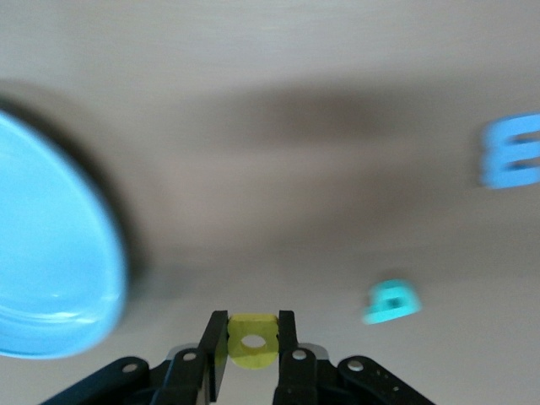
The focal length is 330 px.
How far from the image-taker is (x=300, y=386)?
9.3 cm

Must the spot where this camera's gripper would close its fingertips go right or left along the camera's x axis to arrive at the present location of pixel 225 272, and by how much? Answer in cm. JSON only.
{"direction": "left", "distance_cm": 2.2}

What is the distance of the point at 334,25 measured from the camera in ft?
0.51

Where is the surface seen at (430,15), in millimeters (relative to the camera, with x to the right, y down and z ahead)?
(73, -88, 149)

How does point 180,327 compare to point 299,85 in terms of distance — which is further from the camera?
point 180,327

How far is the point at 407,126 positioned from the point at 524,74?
0.06 metres

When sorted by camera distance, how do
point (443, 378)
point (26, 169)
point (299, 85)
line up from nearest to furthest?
point (299, 85), point (26, 169), point (443, 378)

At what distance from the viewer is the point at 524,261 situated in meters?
0.19

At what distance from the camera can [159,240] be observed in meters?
0.22

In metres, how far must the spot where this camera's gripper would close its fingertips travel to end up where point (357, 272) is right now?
0.08

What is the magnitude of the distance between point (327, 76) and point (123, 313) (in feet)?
0.73

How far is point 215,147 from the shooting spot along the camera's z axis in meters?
0.19

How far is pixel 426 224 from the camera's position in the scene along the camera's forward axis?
19.1cm

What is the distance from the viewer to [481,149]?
17.0cm

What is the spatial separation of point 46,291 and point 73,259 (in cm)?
4.4

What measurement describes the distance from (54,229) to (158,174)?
0.09 meters

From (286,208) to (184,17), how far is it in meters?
0.12

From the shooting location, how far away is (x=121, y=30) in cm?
16.8

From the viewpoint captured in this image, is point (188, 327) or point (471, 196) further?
point (188, 327)

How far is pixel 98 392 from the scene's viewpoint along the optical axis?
3.77 inches

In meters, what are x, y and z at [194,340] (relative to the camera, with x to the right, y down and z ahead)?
(-0.060, 0.104, 0.252)

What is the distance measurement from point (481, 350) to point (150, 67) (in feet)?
0.91

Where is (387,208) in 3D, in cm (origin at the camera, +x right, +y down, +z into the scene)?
(6.7, 0.2, 18.9)

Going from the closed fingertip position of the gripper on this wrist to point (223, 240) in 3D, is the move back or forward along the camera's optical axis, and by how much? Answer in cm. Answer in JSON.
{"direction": "forward", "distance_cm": 4.7}

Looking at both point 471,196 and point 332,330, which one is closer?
point 471,196

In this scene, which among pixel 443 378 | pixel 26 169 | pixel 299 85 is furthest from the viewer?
pixel 443 378

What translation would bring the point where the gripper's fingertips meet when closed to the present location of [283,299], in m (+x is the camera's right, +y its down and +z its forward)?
(0.018, 0.002, 0.061)
